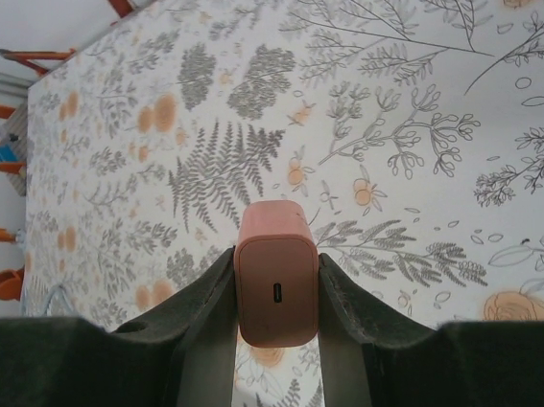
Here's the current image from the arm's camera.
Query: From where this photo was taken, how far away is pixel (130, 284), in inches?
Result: 17.4
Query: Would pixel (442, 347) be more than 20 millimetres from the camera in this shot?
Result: yes
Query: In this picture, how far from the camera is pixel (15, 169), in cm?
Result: 78.3
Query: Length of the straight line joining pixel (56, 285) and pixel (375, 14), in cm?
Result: 60.8
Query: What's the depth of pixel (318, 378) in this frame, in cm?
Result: 25.7
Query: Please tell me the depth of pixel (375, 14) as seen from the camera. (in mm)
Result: 236
